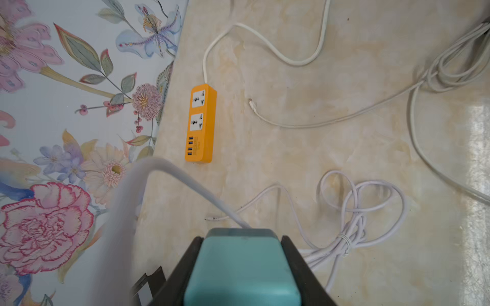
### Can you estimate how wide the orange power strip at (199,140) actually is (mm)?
56 mm

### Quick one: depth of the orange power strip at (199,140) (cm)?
35.1 cm

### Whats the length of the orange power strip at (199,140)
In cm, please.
16.0 cm

